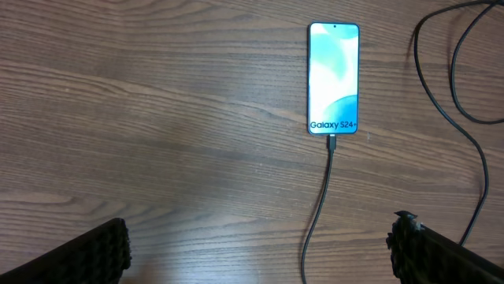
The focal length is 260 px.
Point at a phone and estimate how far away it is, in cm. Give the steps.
Location: (333, 36)
Edge pixels: (332, 134), (334, 22)
Size in pixels = sqrt((334 - 332)^2 + (134 - 22)^2) = 112 px
Actual size ≈ 15.7 cm
Distance = focal length * actual size / size in pixels = 260 * 15.7 / 112 = 36.4 cm
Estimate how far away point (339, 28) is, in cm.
36.0
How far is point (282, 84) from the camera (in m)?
0.365
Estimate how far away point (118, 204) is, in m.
0.348
